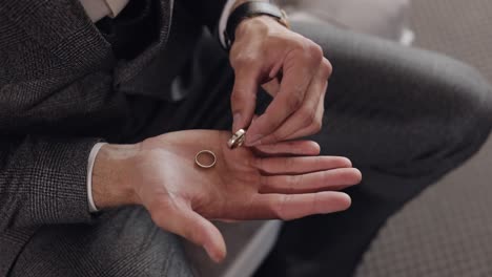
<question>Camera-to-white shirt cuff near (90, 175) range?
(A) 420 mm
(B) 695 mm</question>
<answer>(B)</answer>
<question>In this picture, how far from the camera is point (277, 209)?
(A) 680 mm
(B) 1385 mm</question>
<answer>(A)</answer>
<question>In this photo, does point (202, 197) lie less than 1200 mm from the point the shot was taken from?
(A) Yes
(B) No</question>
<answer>(A)</answer>
